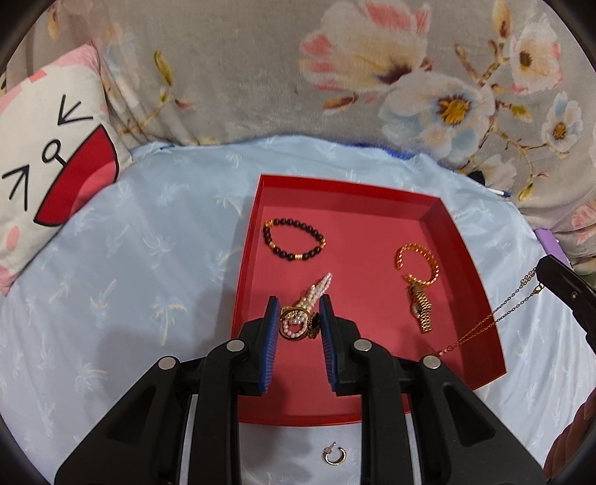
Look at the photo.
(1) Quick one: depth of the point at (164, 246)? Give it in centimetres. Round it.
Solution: 22
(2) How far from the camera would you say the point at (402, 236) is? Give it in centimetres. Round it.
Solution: 28
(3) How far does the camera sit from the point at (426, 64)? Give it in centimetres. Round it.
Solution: 22
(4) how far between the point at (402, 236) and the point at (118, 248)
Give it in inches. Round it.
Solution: 14
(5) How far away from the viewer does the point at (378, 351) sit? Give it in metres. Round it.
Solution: 0.07
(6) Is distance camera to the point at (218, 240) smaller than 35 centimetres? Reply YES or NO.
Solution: YES
